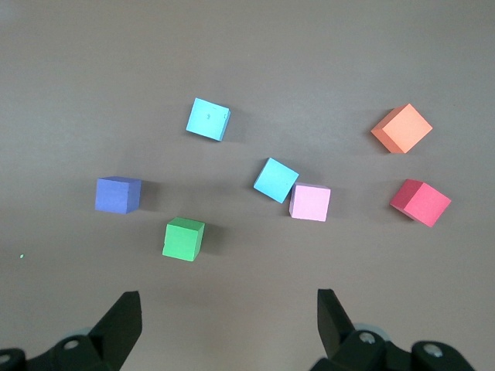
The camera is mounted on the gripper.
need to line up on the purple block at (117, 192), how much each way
left: 9 inches; up: 0 inches
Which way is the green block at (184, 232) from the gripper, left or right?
left
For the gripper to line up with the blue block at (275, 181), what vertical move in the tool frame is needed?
up: 1 inch
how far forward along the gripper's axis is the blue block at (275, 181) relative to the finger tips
about 15 inches
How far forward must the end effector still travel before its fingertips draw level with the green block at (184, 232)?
about 14 inches
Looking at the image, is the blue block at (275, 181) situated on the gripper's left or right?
right
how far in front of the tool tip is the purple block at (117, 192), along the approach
about 15 inches
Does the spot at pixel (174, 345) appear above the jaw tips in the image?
no
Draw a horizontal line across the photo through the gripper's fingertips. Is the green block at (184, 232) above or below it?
above
